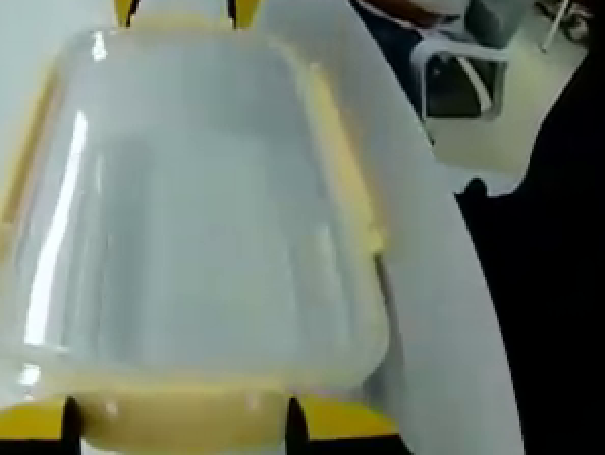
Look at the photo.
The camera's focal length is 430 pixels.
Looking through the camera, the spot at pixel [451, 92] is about 103.6 cm away.
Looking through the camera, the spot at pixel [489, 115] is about 106.7 cm away.
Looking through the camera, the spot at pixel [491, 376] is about 23.3 cm away.
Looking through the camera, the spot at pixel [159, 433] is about 10.3 cm away.
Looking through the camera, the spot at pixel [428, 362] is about 23.1 cm away.
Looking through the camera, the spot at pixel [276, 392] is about 11.2 cm away.
